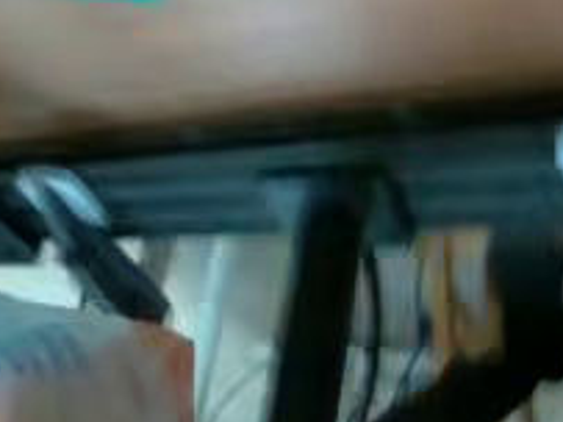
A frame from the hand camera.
Operator: How far off is pixel (542, 98) from whoever took this picture? Answer in cm.
Robot: 30.1 cm
Operator: Give me the depth of pixel (464, 173). Answer in cm.
Robot: 31.5 cm
Operator: For this image, determine the depth of pixel (256, 73). Answer in cm.
Robot: 31.3 cm
